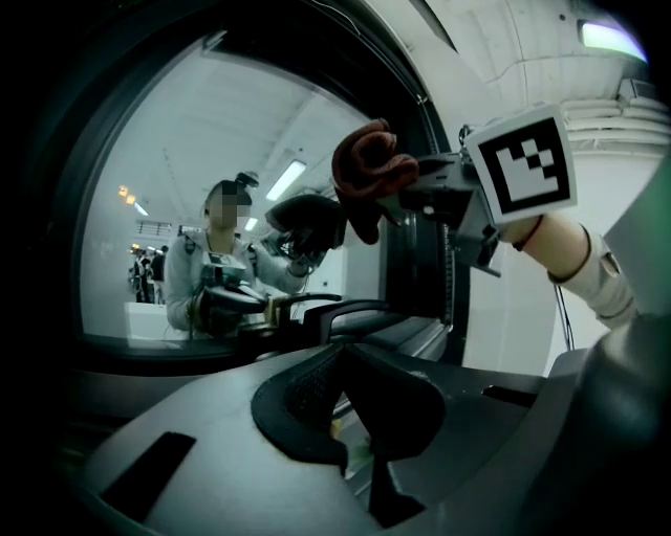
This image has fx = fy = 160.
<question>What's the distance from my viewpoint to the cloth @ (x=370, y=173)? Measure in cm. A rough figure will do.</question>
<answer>12 centimeters.</answer>
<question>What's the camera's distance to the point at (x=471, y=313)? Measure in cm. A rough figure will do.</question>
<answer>33 centimeters.</answer>
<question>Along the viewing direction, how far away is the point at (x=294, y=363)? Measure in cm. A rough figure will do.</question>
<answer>7 centimeters.</answer>
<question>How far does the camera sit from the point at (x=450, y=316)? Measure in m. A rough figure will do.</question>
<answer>0.33 meters.</answer>
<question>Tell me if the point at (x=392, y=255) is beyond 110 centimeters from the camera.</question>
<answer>No.</answer>
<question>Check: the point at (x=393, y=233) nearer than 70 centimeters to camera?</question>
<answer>Yes.</answer>
